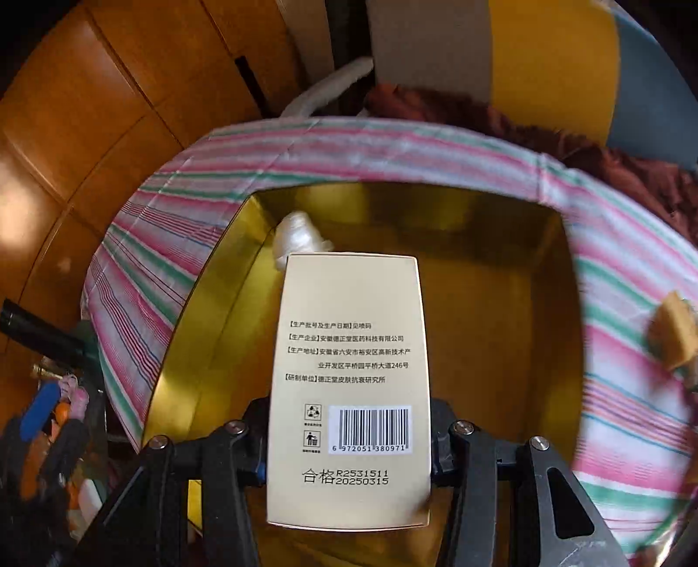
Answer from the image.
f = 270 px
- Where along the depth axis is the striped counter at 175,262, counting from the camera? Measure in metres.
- About 0.305 metres.
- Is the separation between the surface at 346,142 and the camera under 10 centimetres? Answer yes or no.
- no
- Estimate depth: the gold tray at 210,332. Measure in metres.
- Looks like 0.210 metres.
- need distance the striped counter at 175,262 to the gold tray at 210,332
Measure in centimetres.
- Looks like 16.9 centimetres.
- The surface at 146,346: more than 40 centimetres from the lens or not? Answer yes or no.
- no
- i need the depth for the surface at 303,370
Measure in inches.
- Approximately 3.5 inches.
